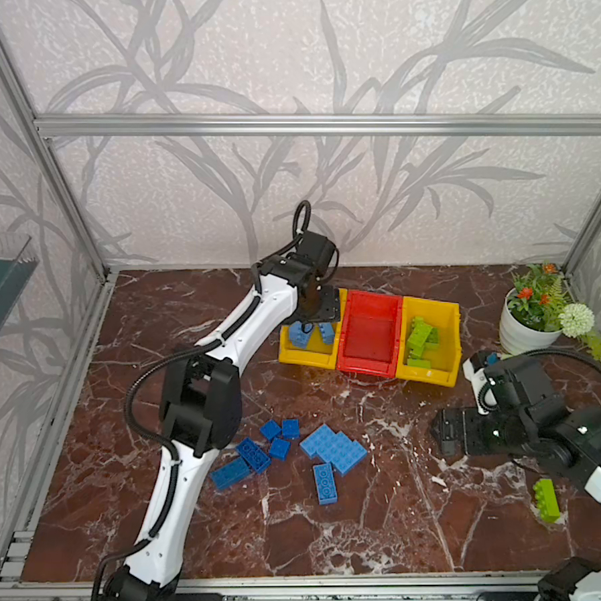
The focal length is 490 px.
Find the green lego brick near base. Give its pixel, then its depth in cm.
(545, 496), 84.6 cm
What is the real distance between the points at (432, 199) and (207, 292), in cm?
57.2
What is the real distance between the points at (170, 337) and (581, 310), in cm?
84.6
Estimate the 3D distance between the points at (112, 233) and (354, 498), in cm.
82.2
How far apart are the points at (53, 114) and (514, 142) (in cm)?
92.2
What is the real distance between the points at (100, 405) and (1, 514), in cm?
24.6
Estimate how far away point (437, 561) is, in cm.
80.9
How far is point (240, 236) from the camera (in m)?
1.20
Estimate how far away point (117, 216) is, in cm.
114.5
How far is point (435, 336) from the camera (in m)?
1.06
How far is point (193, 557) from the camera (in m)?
0.81
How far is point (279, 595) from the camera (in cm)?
78.3
